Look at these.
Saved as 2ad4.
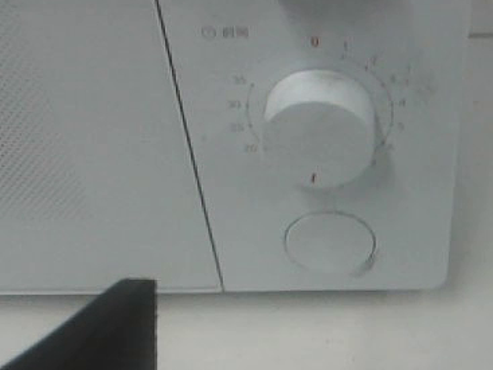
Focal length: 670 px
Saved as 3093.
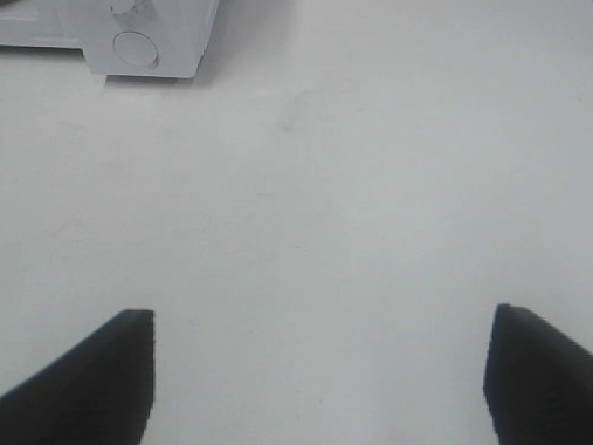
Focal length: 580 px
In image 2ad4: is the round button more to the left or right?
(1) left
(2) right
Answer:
(2)
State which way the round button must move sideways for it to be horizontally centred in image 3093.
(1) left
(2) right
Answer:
(2)
